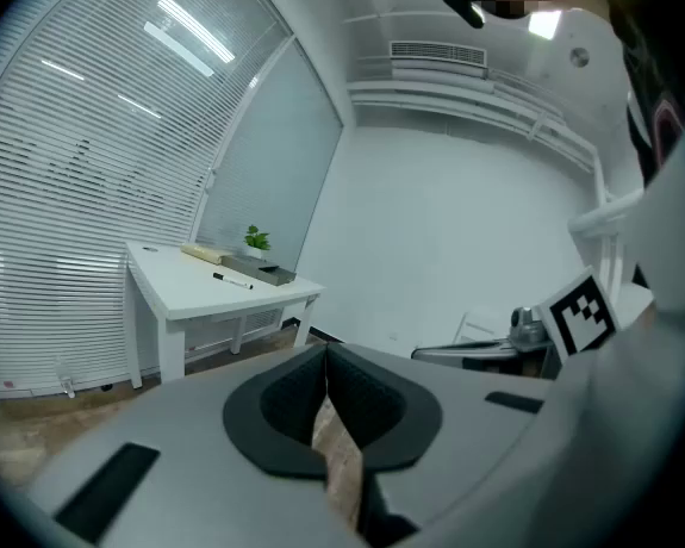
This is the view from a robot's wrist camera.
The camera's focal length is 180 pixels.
What is the depth value of the point at column 418, row 220, in m?
=> around 1.62 m
Work out how far the point at column 449, row 244 is from the camera's viewpoint. In m, please.
=> around 1.56 m
Out of the point at column 338, row 334 and the point at column 279, row 210, which one is the farther away?
=> the point at column 338, row 334
Find the depth of the point at column 290, row 319. In m, please.
=> around 1.97 m
the point at column 310, row 305 vs the point at column 331, row 197, which is further away
=> the point at column 331, row 197
What's the spatial distance between the point at column 279, row 210 and the point at column 338, row 334, in m?
=> around 1.29 m
how far away is the point at column 290, row 319 from the point at column 418, row 220
In m, please.
=> around 1.72 m
